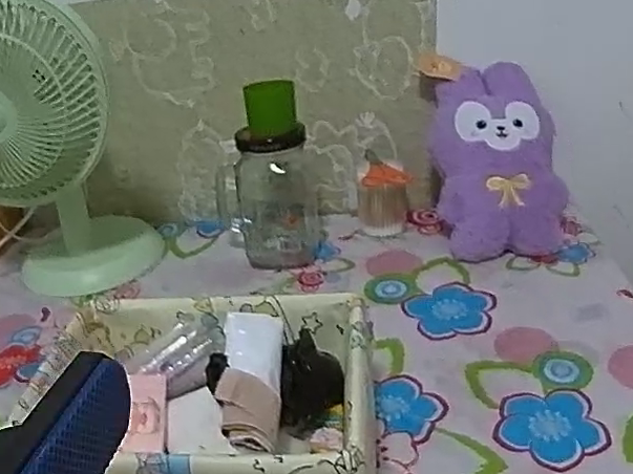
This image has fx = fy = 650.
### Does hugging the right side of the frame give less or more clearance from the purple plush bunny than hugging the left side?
Less

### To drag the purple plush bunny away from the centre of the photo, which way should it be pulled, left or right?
Right

